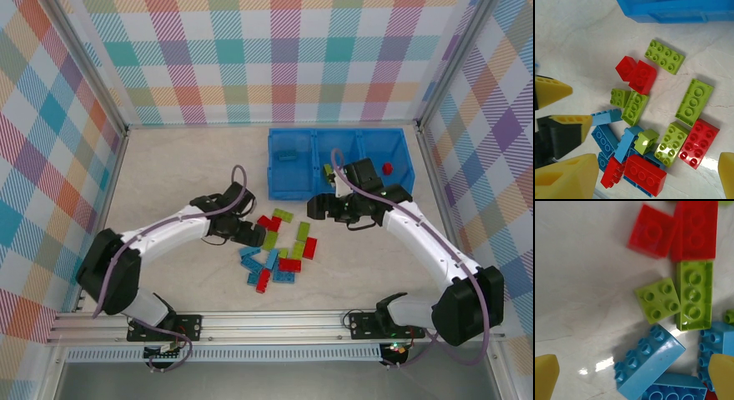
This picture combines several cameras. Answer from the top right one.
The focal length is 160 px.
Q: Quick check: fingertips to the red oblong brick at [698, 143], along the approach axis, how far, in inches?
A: 4.2
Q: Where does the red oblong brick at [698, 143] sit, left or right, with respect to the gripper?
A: right
